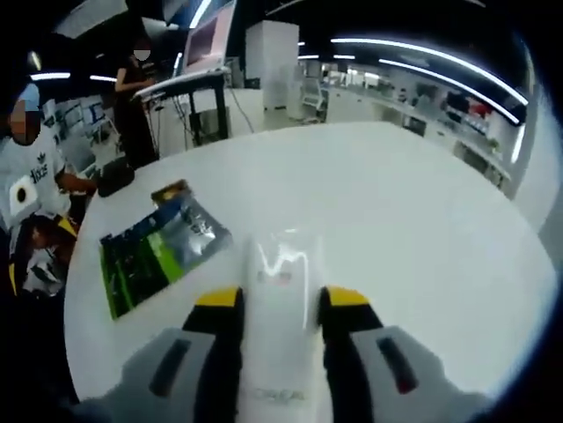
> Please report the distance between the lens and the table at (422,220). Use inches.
8.3
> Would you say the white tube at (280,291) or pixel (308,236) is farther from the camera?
pixel (308,236)
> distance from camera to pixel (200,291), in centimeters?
14.2
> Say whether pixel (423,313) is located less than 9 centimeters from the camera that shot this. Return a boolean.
False
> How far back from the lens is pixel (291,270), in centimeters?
15.9
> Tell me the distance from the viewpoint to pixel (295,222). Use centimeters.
21.0
